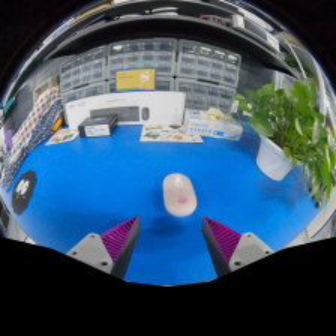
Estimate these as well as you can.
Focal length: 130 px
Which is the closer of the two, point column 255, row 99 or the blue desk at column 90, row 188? The blue desk at column 90, row 188
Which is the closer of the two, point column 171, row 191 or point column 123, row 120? Point column 171, row 191
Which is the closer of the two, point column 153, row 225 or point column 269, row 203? Point column 153, row 225
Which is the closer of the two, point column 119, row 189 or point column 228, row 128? Point column 119, row 189
